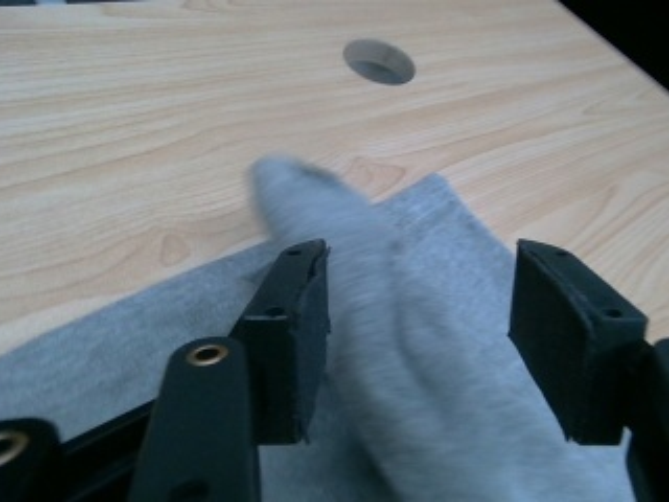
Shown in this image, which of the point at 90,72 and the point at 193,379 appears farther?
the point at 90,72

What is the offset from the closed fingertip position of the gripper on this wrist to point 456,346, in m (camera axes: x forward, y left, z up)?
(0.070, -0.030, -0.031)

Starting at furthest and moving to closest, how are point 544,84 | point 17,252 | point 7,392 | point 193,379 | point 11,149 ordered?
point 544,84 → point 11,149 → point 17,252 → point 7,392 → point 193,379

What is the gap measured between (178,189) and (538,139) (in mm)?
223

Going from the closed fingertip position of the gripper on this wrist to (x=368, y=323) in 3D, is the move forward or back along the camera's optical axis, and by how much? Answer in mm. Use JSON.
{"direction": "forward", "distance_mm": 68}

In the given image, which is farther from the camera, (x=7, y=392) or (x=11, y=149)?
(x=11, y=149)

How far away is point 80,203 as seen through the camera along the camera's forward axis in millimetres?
198

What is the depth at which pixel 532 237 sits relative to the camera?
0.236 meters

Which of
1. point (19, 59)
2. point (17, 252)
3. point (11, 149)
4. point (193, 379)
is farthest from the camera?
point (19, 59)

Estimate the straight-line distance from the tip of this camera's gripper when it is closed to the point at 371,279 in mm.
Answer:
77

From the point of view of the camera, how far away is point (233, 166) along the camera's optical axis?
22.5cm

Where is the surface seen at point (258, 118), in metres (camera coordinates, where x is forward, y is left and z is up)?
(0.248, 0.040, 0.071)

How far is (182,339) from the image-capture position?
17.3 cm

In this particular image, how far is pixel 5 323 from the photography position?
16.5cm

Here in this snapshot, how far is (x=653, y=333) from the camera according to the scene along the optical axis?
0.215 metres

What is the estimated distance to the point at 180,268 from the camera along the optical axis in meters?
0.189

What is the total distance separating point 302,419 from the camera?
7.7 centimetres

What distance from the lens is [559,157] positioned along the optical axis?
28.2 cm

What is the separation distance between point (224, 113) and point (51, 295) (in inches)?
4.79

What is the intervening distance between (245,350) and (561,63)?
0.385 m

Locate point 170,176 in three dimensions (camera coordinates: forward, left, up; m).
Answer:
(0.214, 0.074, 0.034)

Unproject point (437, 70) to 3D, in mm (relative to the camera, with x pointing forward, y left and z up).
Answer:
(311, -73, 126)

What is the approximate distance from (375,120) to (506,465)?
0.631 ft

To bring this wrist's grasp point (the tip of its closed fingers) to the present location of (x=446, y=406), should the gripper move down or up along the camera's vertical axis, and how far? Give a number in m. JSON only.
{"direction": "down", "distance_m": 0.051}

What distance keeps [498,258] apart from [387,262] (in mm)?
62

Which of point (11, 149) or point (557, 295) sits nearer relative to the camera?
point (557, 295)
